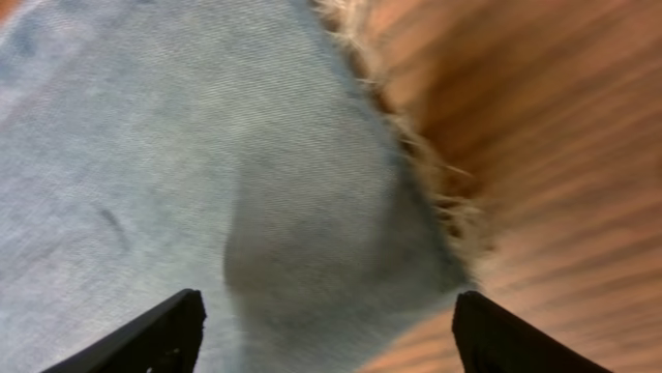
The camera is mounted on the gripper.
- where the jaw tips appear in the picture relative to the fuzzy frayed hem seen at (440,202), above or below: below
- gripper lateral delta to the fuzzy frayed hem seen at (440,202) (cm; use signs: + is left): -3.5
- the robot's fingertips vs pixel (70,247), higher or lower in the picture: lower
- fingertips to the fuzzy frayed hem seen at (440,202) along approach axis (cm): 2.1
